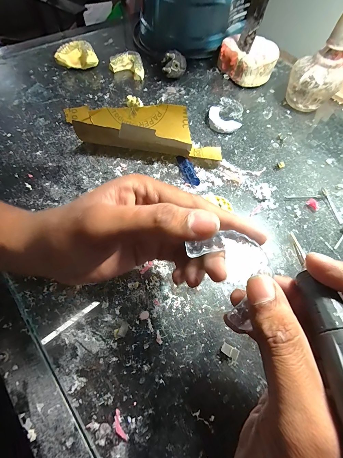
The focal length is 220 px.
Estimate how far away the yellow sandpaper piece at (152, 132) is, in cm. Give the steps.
Opposite edges: (73, 129), (219, 147)
Real span ≈ 19.1 cm
Apparent span = √((219 - 73)² + (147 - 129)²) = 147 px
Depth = focal length × real span / apparent span = 220 × 19.1 / 147 = 28.6 cm
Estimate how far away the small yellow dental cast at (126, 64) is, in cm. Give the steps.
Opposite edges: (109, 67), (143, 67)
Real span ≈ 5.8 cm
Apparent span = 143 - 109 = 34 px
Depth = focal length × real span / apparent span = 220 × 5.8 / 34 = 37.5 cm
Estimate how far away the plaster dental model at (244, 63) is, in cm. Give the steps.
Opposite edges: (217, 60), (277, 60)
Real span ≈ 10.3 cm
Apparent span = 277 - 217 = 60 px
Depth = focal length × real span / apparent span = 220 × 10.3 / 60 = 37.8 cm
